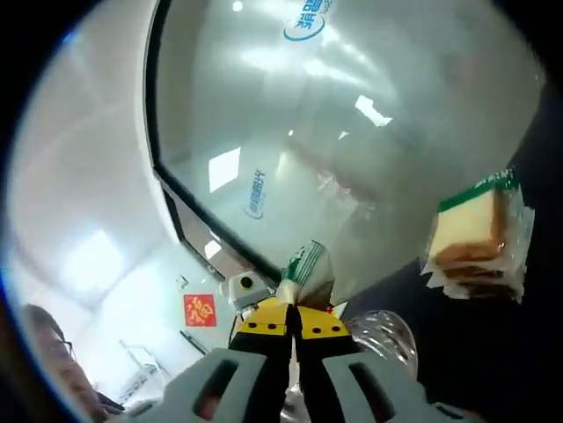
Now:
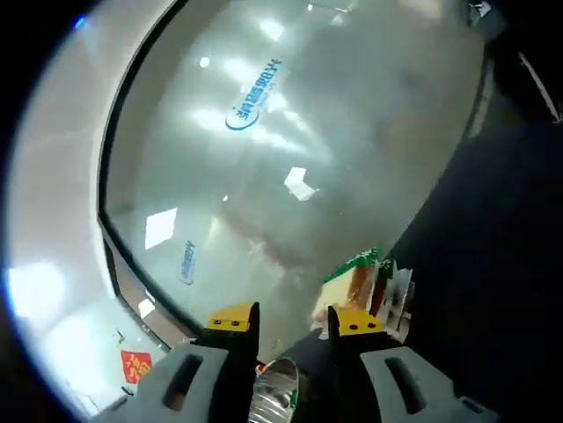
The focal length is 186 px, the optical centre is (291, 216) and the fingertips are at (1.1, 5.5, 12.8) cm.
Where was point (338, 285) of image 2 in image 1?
[465, 216]
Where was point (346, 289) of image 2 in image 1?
[483, 220]
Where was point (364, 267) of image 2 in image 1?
[501, 192]
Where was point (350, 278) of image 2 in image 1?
[489, 206]
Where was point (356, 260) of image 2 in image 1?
[491, 182]
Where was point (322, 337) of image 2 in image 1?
[430, 284]
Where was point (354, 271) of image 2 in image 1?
[492, 197]
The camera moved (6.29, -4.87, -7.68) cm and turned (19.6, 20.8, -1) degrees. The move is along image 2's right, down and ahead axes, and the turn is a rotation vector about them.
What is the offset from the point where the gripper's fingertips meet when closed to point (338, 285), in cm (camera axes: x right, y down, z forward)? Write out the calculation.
Same point in image 1: (465, 216)
Lens distortion: too large to triangulate
Depth by eye ~ 25.9 cm
Right of the camera ~ 6.9 cm
Down from the camera ~ 10.4 cm
Offset = (right, down, depth) - fingertips = (6.9, 10.4, 25.9) - (1.1, 5.5, 12.8) = (5.8, 4.9, 13.1) cm
Between the fingers? no
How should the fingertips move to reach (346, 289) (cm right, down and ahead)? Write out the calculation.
Same point in image 1: (483, 220)
Lens distortion: too large to triangulate
Depth by eye ~ 22.7 cm
Right of the camera ~ 7.2 cm
Down from the camera ~ 9.8 cm
Offset = (right, down, depth) - fingertips = (7.2, 9.8, 22.7) - (1.1, 5.5, 12.8) = (6.1, 4.3, 9.9) cm
Between the fingers? no
